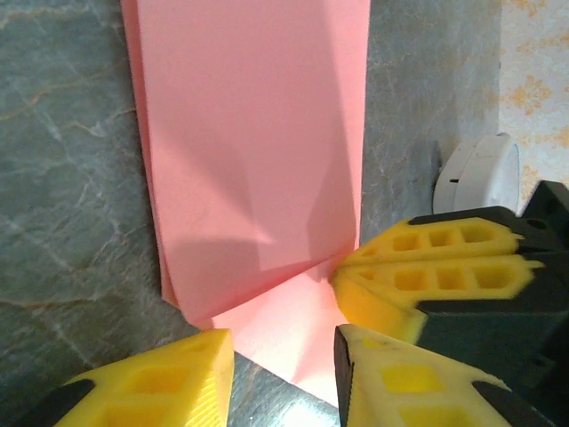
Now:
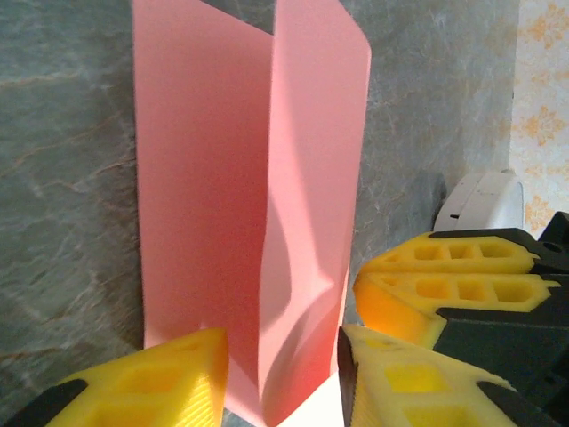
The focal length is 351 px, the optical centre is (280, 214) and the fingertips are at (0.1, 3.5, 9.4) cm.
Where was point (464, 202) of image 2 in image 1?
[463, 166]
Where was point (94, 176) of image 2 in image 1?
[111, 120]
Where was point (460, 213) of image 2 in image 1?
[459, 178]
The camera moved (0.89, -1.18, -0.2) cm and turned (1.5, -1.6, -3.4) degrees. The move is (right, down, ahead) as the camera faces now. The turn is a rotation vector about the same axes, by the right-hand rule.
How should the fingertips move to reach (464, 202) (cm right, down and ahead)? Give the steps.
Same point in image 1: (463, 166)
Lens distortion: small
Without the rotation = (463, 166) rotated by (-1.5, 1.6, 3.4) degrees = (477, 186)
Shift in y = 186 − 202 = -16 px
Pixels from centre = 186 − 214 = -28 px
Depth = (focal length × move down − pixels from centre × move ahead) ÷ shift = (351 × (-1.18) − (-28) × (-0.2)) ÷ (-16) = (-414.18 − 5.6) ÷ (-16) = -419.78 ÷ (-16) = 26.2 cm
Right of the camera ≈ 13.9 cm
Down from the camera ≈ -0.9 cm
From the fingertips = (right, down, depth) − fingertips = (13.9, -0.9, 26.2) − (0.1, 3.5, 9.4) = (13.8, -4.4, 16.8) cm
Is that point where the fingertips would close? no
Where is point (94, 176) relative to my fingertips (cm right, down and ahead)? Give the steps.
Same point in image 1: (111, 120)
Lens distortion: small
Without the rotation = (111, 120) rotated by (-1.5, 1.6, 3.4) degrees = (129, 122)
Shift in y = 122 − 176 = -54 px
Pixels from centre = 122 − 214 = -92 px
Depth = (focal length × move down − pixels from centre × move ahead) ÷ shift = (351 × (-1.18) − (-92) × (-0.2)) ÷ (-54) = (-414.18 − 18.4) ÷ (-54) = -432.58 ÷ (-54) = 8.0 cm
Right of the camera = (x − centre x) × depth ÷ focal length = (94 − 280) × 8.0 ÷ 351 = -4.2 cm
Down from the camera = (y − centre y) × depth ÷ focal length = (176 − 214) × 8.0 ÷ 351 = -0.9 cm
From the fingertips = (right, down, depth) − fingertips = (-4.2, -0.9, 8.0) − (0.1, 3.5, 9.4) = (-4.3, -4.4, -1.4) cm
Is that point where the fingertips would close? no
